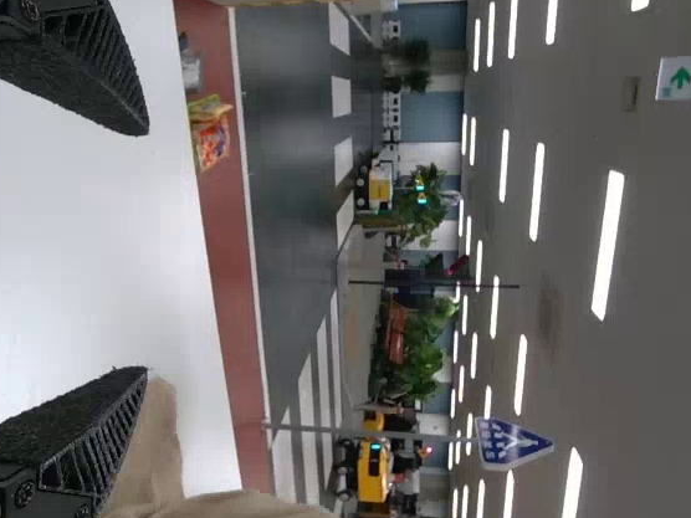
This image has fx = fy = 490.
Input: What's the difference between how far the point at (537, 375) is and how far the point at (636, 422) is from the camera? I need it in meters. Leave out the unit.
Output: 2.70
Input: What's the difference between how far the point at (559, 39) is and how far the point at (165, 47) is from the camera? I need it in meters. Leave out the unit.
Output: 4.99
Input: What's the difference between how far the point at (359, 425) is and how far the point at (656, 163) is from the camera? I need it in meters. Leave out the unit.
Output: 5.32
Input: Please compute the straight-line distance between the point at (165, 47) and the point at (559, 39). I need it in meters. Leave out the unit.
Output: 6.08
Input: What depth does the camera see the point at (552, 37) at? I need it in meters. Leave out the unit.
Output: 5.61
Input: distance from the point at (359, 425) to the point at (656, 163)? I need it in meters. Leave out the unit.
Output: 6.69
